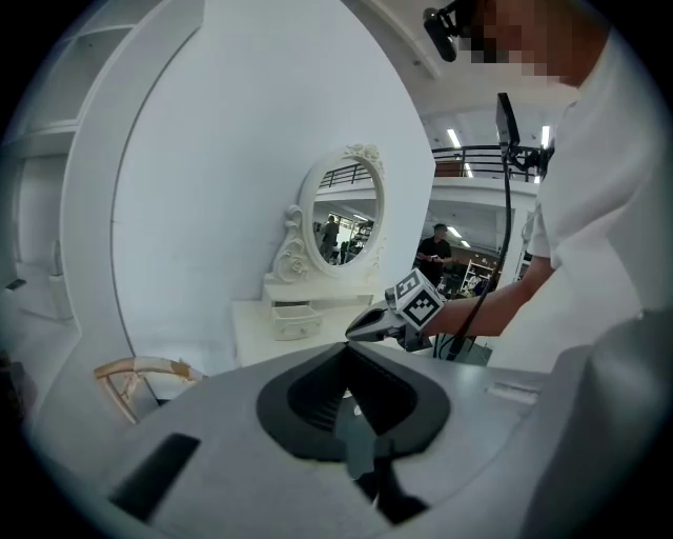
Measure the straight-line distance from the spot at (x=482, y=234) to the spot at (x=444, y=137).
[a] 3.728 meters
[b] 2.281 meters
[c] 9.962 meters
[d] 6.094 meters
[a]
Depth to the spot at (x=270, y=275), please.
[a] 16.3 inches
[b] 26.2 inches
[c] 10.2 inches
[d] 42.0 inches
[b]
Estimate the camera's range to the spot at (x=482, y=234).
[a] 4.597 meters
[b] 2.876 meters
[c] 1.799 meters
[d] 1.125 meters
[a]
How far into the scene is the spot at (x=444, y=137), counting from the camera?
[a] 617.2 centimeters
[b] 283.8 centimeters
[b]
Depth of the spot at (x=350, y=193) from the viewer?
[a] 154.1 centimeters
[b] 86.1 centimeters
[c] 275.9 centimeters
[b]
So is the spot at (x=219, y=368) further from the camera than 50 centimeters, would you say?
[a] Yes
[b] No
[a]
